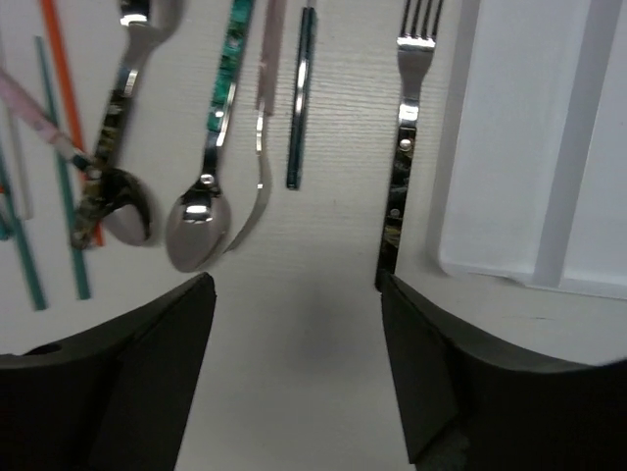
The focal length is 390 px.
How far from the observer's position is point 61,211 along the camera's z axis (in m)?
0.285

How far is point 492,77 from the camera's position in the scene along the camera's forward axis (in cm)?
25.0

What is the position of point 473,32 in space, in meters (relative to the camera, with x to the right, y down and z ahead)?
(0.104, -0.136, 0.248)

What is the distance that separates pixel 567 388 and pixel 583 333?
29.4 cm

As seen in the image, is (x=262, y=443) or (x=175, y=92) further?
(x=262, y=443)

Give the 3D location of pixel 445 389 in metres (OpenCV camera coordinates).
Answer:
(0.027, 0.030, 0.078)

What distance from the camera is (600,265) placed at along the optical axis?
0.266m

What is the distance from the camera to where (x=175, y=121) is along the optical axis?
270 mm

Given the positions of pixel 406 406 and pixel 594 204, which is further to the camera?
pixel 594 204

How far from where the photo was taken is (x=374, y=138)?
10.42 inches

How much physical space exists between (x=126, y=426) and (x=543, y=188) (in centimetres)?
27.7

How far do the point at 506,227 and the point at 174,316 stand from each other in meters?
0.238

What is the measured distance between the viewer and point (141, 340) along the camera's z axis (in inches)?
3.34

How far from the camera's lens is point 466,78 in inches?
9.95

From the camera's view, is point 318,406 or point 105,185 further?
point 318,406

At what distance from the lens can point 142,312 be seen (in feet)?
0.332

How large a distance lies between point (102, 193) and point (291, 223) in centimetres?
13.4

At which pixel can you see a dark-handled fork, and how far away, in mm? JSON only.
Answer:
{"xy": [405, 147], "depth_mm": 258}
